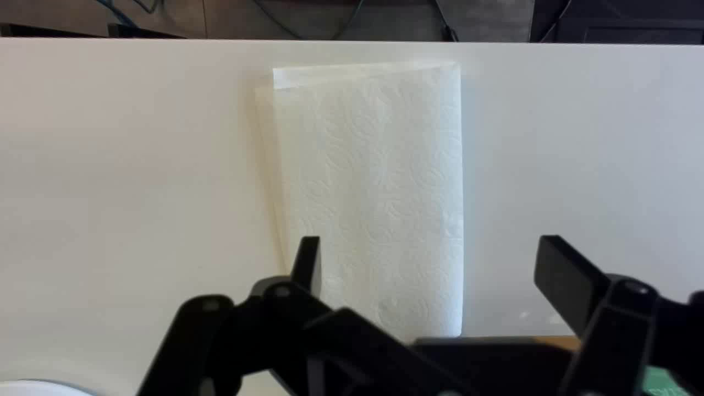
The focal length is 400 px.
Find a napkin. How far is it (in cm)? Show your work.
Position in the image: (360, 121)
Endpoints: (273, 206), (462, 200)
Size in pixels = √((462 - 273)² + (206 - 200)²) = 189 px
Actual size ≈ 17.9 cm
Distance from the camera = focal length · actual size / size in pixels = 400 · 17.9 / 189 = 37.9 cm
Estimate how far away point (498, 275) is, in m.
0.42
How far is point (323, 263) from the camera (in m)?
0.40
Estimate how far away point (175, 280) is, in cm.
40.2
